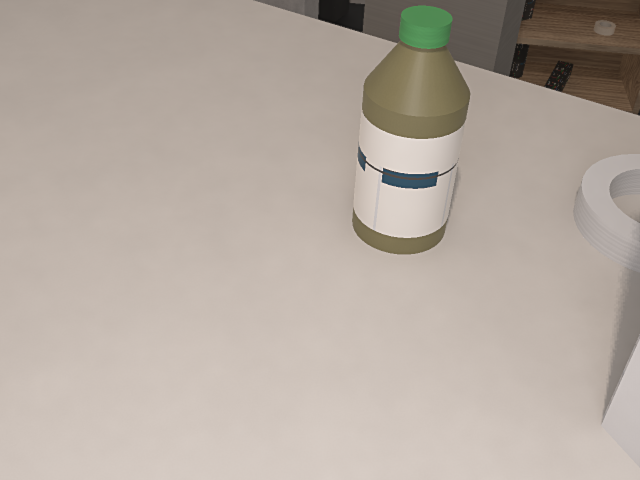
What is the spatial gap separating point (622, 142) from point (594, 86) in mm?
1769

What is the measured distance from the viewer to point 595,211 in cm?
54.0

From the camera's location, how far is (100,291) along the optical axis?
49.5 cm

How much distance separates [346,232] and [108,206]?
6.73 inches

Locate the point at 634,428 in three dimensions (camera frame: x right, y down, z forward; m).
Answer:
(0.163, 0.098, 0.407)

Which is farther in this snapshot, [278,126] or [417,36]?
[278,126]

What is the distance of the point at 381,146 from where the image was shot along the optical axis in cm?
48.6

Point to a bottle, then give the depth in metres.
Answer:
(410, 138), 0.474 metres

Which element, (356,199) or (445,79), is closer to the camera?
(445,79)

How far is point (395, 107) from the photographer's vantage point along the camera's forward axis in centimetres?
46.6

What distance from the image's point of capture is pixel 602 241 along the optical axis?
53.9 centimetres

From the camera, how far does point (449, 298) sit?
1.650 ft

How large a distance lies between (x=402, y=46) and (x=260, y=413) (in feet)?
0.747

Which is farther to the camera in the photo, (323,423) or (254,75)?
(254,75)

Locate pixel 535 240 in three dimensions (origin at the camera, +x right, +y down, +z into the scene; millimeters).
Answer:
(151, 0, 551)

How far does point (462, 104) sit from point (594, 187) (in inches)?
5.82

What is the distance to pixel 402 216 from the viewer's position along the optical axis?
0.512 meters

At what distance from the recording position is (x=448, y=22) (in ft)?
1.485
